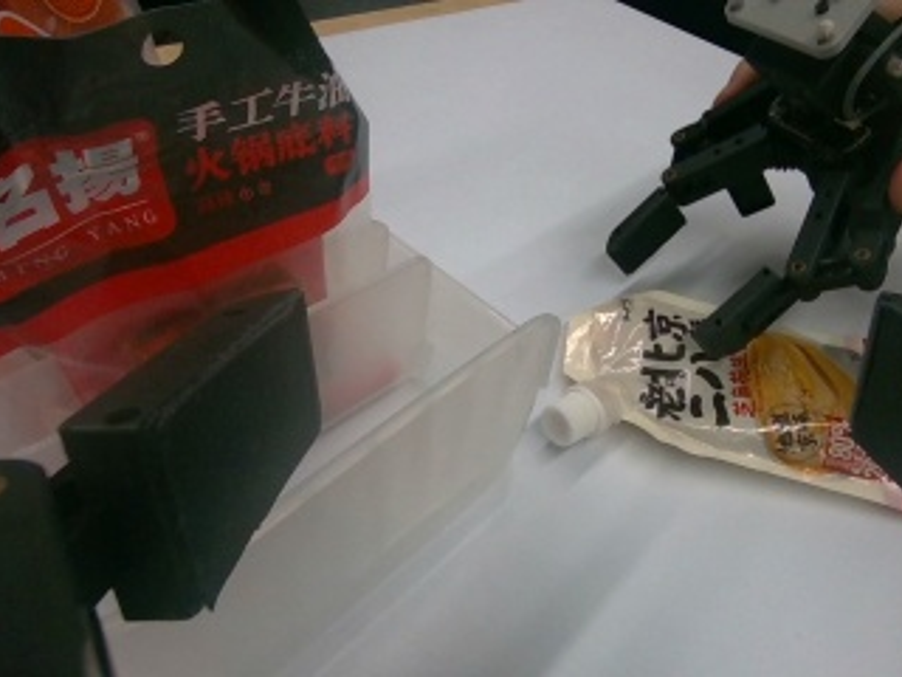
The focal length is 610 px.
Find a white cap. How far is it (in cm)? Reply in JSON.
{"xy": [579, 416], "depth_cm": 22.4}
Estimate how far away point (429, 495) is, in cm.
16.7
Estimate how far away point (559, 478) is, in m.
0.23
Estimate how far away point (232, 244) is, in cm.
15.5
